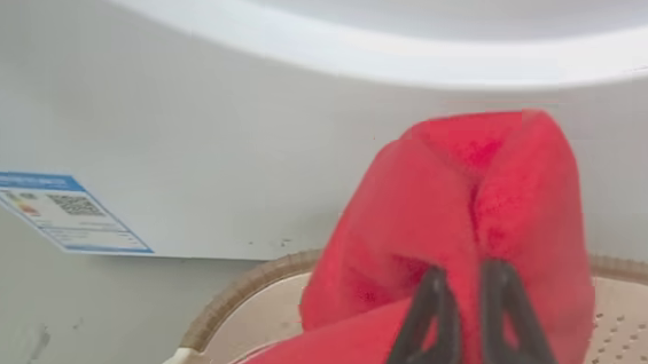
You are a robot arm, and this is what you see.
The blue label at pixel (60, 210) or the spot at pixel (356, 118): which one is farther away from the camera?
The blue label at pixel (60, 210) is more distant.
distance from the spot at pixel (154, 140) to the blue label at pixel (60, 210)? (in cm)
I'd say 13.4 cm.
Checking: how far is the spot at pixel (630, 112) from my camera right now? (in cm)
About 25.4 cm from the camera.
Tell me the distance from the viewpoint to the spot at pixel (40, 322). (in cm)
51.9 cm from the camera.
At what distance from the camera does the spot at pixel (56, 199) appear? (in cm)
Somewhere near 43.2 cm.
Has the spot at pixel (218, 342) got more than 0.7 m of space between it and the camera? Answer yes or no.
no
